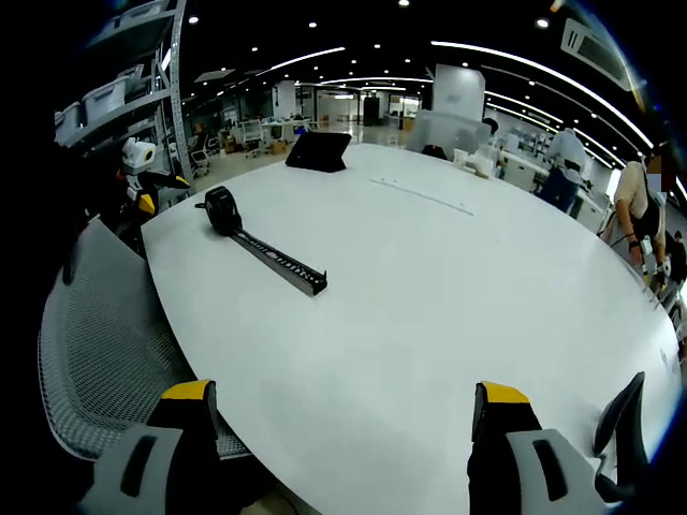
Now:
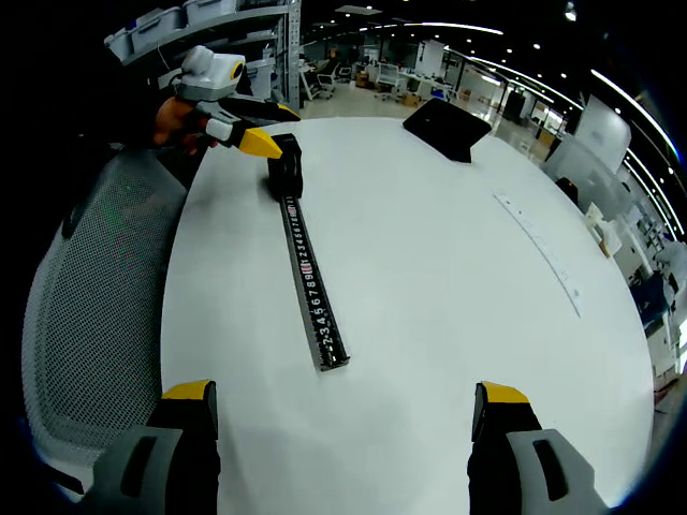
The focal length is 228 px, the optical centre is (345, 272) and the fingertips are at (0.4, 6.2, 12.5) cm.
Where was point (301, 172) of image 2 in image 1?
[237, 211]
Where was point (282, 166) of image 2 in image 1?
[219, 212]
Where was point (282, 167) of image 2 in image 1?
[219, 212]
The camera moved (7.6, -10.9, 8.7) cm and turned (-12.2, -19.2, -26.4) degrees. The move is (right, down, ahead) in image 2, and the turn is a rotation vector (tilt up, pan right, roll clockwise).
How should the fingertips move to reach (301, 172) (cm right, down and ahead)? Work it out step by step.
Same point in image 1: (237, 211)
Lens distortion: too large to triangulate
Depth ≈ 29.1 cm
Right of the camera ≈ -6.2 cm
Down from the camera ≈ -14.0 cm
From the fingertips = (right, down, depth) - fingertips = (-6.2, -14.0, 29.1) - (0.4, 6.2, 12.5) = (-6.6, -20.2, 16.6) cm
Between the fingers? no
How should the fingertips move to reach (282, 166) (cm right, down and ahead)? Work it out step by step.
Same point in image 1: (219, 212)
Lens distortion: too large to triangulate
Depth ≈ 27.6 cm
Right of the camera ≈ -8.5 cm
Down from the camera ≈ -14.3 cm
From the fingertips = (right, down, depth) - fingertips = (-8.5, -14.3, 27.6) - (0.4, 6.2, 12.5) = (-8.9, -20.5, 15.1) cm
Between the fingers? no
